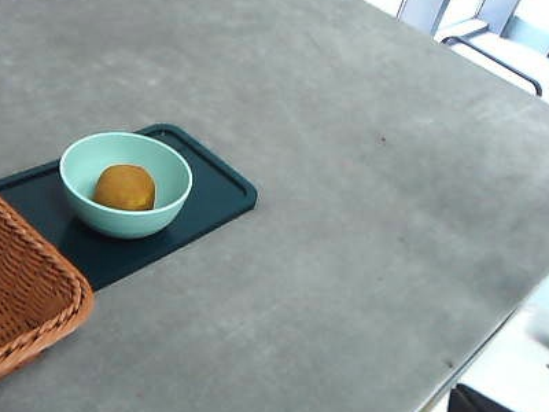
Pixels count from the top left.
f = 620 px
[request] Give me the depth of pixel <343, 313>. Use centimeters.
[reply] 57.8 cm
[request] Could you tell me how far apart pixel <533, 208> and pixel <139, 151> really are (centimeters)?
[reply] 49.0 cm
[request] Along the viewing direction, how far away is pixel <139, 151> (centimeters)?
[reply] 61.5 cm
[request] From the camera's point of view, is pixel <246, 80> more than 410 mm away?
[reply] yes
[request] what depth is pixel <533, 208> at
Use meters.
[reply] 0.801 m
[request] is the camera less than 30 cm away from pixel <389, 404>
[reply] no
